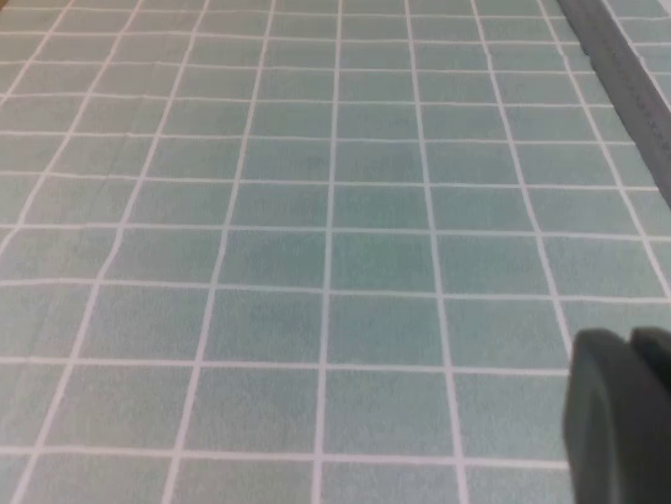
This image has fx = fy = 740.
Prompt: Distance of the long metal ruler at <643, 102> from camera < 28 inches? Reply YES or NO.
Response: YES.

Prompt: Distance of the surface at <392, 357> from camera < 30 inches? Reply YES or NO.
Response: YES.

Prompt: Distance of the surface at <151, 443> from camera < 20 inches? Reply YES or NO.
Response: YES.

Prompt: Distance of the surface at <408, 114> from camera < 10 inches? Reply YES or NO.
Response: NO.

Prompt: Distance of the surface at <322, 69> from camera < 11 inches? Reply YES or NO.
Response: NO.

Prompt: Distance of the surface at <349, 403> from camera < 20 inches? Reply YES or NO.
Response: YES.

